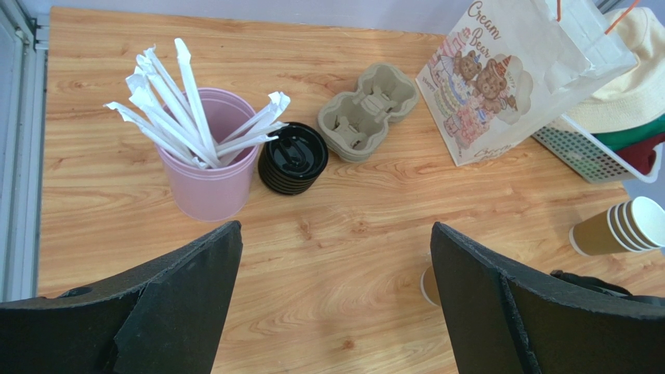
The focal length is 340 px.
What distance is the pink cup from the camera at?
Roughly 14.5 in.

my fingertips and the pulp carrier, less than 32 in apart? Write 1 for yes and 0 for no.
1

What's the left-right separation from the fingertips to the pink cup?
Left by 5.6 in.

